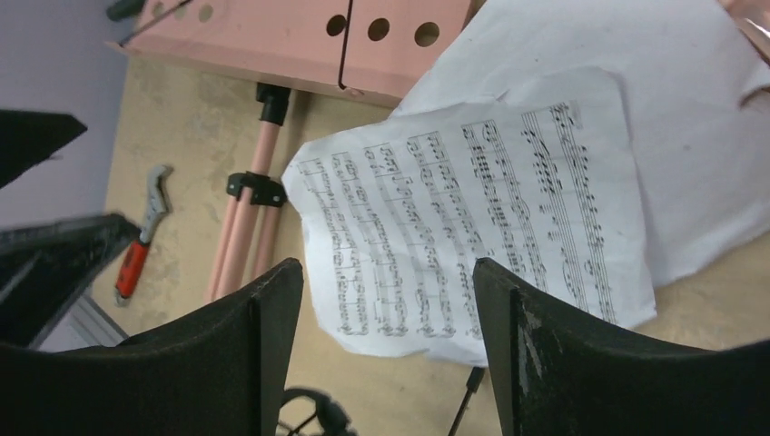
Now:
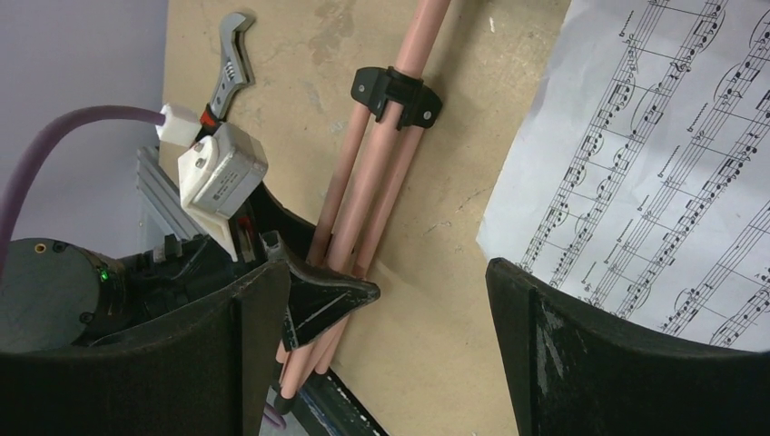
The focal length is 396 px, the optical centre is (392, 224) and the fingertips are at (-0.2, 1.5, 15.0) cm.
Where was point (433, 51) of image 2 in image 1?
[274, 160]
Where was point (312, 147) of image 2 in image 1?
[212, 249]
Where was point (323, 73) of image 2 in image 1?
[218, 195]
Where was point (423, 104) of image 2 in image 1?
[271, 191]
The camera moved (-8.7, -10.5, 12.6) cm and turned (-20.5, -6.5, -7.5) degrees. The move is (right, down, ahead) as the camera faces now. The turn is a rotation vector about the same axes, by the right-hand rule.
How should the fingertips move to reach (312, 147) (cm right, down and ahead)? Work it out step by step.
In image 1: (212, 249)
Lens distortion: small
Corrected for the turn = (212, 249) rotated by (20.5, 6.5, 7.5) degrees = (264, 85)
Parallax in y = 85 - 147 = -62 px
Pixels from centre = 85 - 224 = -139 px
Depth = (focal length * move down - pixels from centre * move ahead) / parallax = (396 * (-10.5) - (-139) * 12.6) / (-62) = (-4158 - (-1751.4)) / (-62) = -2406.6 / (-62) = 38.8 cm
Right of the camera = (x - centre x) * depth / focal length = (312 - 392) * 38.8 / 396 = -7.8 cm
Down from the camera = (y - centre y) * depth / focal length = (147 - 224) * 38.8 / 396 = -7.5 cm
From the fingertips = (right, down, depth) - fingertips = (-7.8, -7.5, 38.8) - (-0.2, 1.5, 15.0) = (-7.6, -9.0, 23.8) cm
Is that point where the fingertips would close? no
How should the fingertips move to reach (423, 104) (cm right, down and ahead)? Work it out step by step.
In image 1: (271, 191)
Lens distortion: small
Corrected for the turn = (271, 191) rotated by (20.5, 6.5, 7.5) degrees = (324, 26)
Parallax in x = 324 - 423 = -99 px
Pixels from centre = 324 - 392 = -68 px
Depth = (focal length * move right - pixels from centre * move ahead) / parallax = (396 * (-8.7) - (-68) * 12.6) / (-99) = (-3445.2 - (-856.8)) / (-99) = -2588.4 / (-99) = 26.1 cm
Right of the camera = (x - centre x) * depth / focal length = (423 - 392) * 26.1 / 396 = 2.0 cm
Down from the camera = (y - centre y) * depth / focal length = (104 - 224) * 26.1 / 396 = -7.9 cm
From the fingertips = (right, down, depth) - fingertips = (2.0, -7.9, 26.1) - (-0.2, 1.5, 15.0) = (2.2, -9.4, 11.1) cm
Is that point where the fingertips would close? no
